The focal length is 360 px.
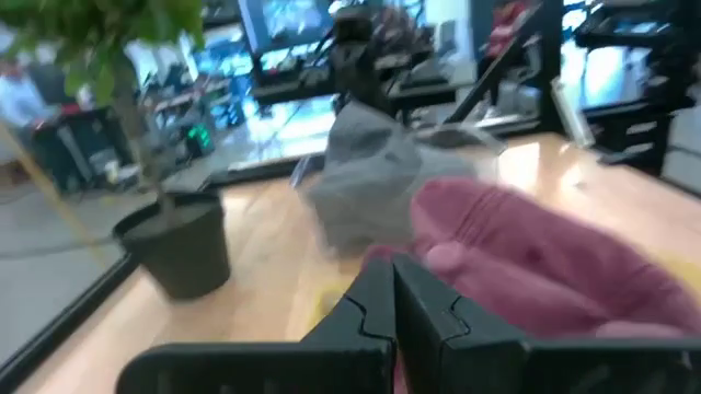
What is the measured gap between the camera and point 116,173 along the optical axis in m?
4.31

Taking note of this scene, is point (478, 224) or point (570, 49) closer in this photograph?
point (478, 224)

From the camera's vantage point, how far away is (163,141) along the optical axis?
4653 mm

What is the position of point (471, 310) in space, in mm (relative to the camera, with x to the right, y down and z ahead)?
(23, 21, 68)

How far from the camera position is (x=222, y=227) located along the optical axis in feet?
1.38

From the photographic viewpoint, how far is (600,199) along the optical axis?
0.45m

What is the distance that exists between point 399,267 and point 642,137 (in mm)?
876

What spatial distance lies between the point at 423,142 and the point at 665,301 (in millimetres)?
367

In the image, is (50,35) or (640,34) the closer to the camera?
(50,35)

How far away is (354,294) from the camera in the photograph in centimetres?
7.6

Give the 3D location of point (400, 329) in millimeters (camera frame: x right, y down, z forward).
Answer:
(12, 32, 88)

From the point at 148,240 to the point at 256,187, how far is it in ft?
1.29

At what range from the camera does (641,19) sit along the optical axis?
734 mm

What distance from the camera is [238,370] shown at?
35 millimetres

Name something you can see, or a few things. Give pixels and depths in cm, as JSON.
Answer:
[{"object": "maroon hat", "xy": [526, 257], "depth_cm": 18.9}]

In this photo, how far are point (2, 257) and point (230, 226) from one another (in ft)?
12.13

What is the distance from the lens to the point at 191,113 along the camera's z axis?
4.62 metres

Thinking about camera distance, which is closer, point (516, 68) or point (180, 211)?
point (180, 211)
